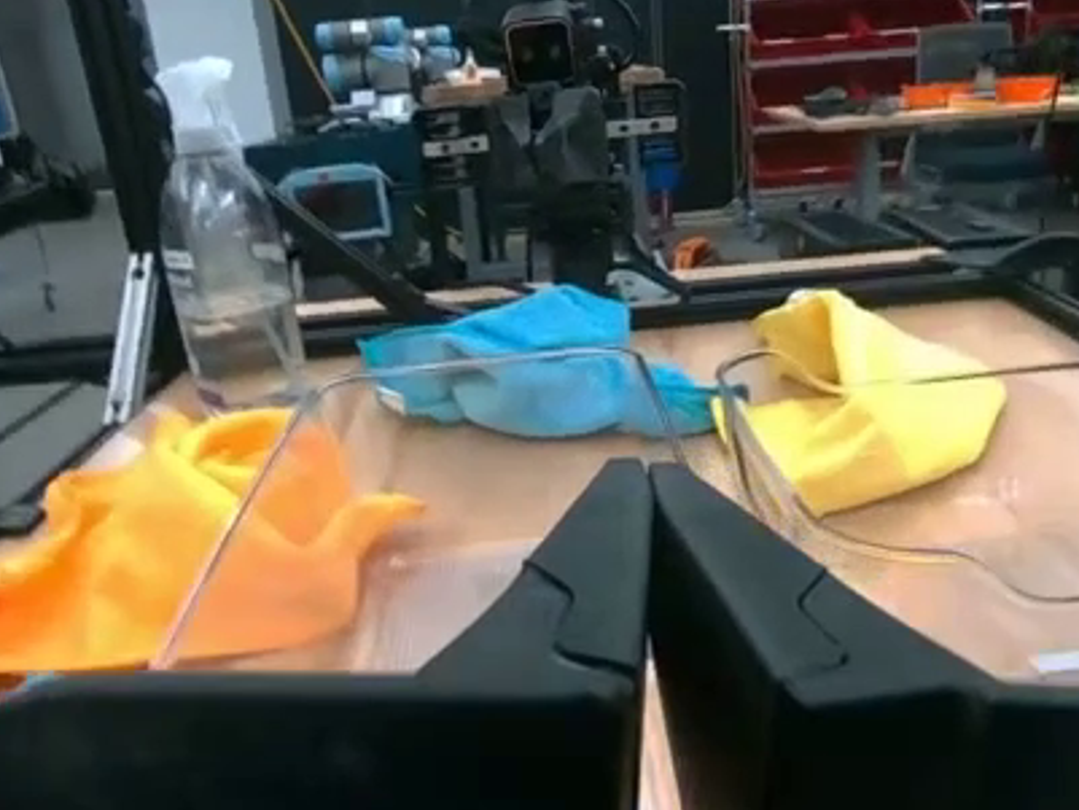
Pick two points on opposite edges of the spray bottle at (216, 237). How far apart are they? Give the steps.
Actual span ≈ 7.7 cm
Edge pixels: (163, 251), (275, 223)
Span in the image = √((275 - 163)² + (251 - 223)²) = 115 px
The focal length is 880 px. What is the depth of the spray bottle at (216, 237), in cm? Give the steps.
Distance = focal length × actual span / span in the image = 880 × 7.7 / 115 = 58.9 cm
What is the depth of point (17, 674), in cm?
37.4
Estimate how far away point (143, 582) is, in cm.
38.9
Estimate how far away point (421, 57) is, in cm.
281.7
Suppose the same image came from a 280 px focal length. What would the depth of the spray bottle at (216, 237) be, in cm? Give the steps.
Distance = focal length × actual span / span in the image = 280 × 7.7 / 115 = 18.7 cm
